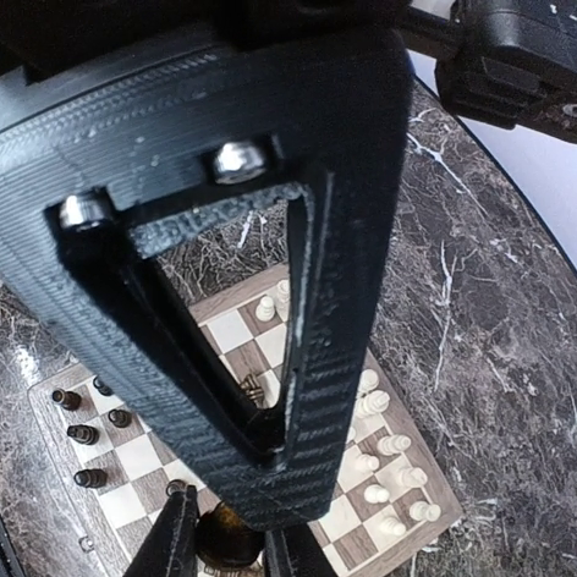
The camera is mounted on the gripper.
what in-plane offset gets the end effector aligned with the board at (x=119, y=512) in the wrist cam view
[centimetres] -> 8.9 centimeters to the left; 20.1 centimeters down
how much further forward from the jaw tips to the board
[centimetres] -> around 13.2 centimeters
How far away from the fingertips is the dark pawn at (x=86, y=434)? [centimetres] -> around 23.7 centimeters
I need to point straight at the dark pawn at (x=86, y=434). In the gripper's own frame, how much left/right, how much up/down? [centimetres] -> 11.0 centimeters to the left; 13.7 centimeters down
